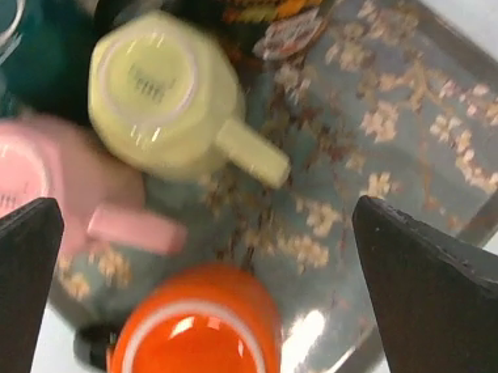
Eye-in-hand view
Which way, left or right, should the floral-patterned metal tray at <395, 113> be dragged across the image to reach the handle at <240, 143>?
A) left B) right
A
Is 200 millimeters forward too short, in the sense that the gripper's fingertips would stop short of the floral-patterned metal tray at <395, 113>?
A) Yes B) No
B
